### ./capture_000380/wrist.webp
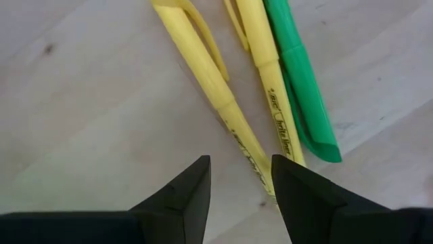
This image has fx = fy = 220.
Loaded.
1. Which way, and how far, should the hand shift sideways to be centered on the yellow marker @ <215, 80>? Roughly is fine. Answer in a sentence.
That's 1 centimeter left.
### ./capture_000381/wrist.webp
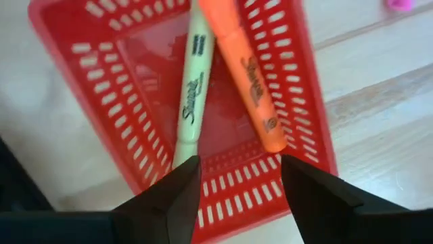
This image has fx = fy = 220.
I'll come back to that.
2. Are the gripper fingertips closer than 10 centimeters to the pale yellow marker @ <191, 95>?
yes
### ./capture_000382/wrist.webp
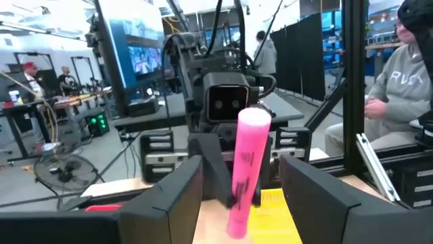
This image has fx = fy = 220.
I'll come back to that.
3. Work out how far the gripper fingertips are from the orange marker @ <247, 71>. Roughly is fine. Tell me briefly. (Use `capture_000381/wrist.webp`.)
My estimate: 6 centimeters.
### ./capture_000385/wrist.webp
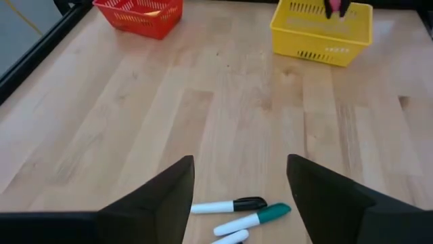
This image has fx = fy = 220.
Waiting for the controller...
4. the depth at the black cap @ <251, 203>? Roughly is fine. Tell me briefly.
Roughly 25 centimeters.
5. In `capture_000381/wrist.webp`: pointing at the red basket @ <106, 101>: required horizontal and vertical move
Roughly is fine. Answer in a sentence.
The move is 8 centimeters left and 2 centimeters up.
